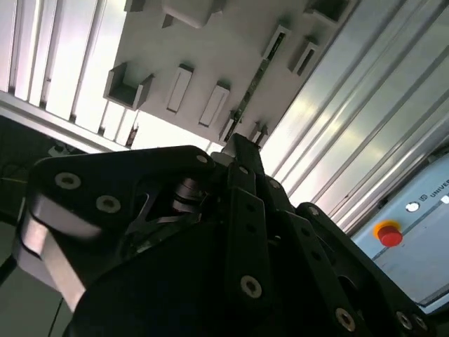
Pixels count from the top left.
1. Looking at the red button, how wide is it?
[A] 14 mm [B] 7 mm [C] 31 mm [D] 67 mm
[C] 31 mm
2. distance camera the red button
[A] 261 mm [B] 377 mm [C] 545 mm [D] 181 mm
[B] 377 mm
